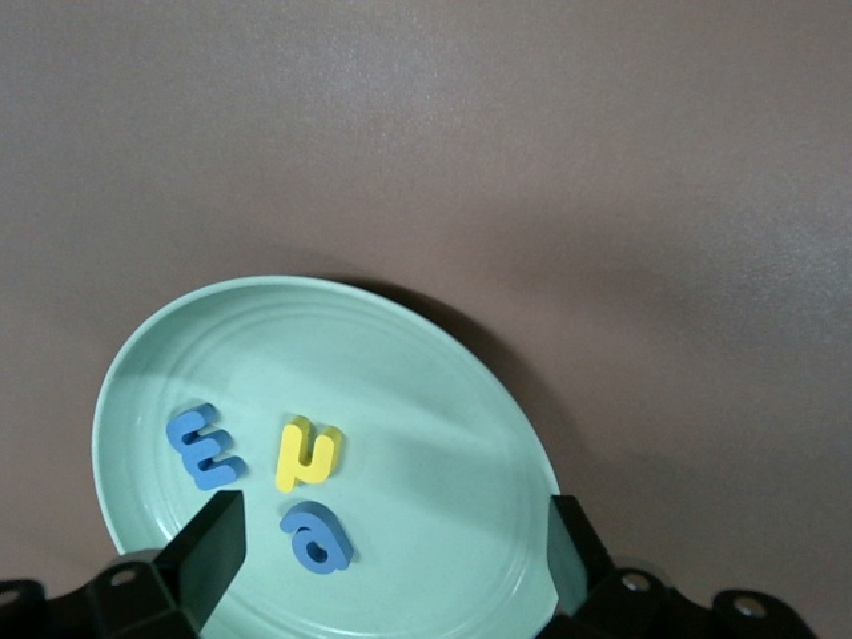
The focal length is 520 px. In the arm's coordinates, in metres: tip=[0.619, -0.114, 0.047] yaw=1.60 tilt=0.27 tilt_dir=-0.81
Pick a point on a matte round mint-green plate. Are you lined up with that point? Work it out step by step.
Matte round mint-green plate: at (439, 489)
Going straight down, the gripper lands at: (427, 449)
Offset right in the picture: about 0.004 m
Offset up in the picture: about -0.018 m
Picture right, in the arm's axes = (cos(yaw), sin(yaw)) = (cos(1.60), sin(1.60)) = (-0.029, 1.000)
Picture up, in the arm's axes = (-sin(yaw), cos(yaw)) = (-1.000, -0.029)
Move = offset right * picture right + offset up * picture up = 0.004 * (-0.029, 1.000) + (-0.018) * (-1.000, -0.029) = (0.018, 0.005) m
New position = tip + move = (0.619, -0.114) + (0.018, 0.005) = (0.637, -0.109) m
Distance to move = sqrt(0.018^2 + 0.005^2) = 0.019 m
Lined up (within 0.02 m)? 0.019 < 0.02, so yes
